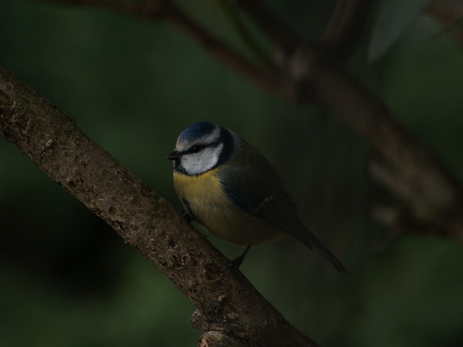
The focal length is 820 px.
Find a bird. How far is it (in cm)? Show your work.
Pixel: (235, 191)
Edges: (177, 140), (346, 273)
Span in pixels = √((346 − 177)² + (273 − 140)²) = 215 px
Actual span ≈ 10.3 cm
Distance = focal length × actual span / span in pixels = 820 × 10.3 / 215 = 39.3 cm
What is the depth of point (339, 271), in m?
0.347
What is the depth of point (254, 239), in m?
0.393
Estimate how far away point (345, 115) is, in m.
0.380
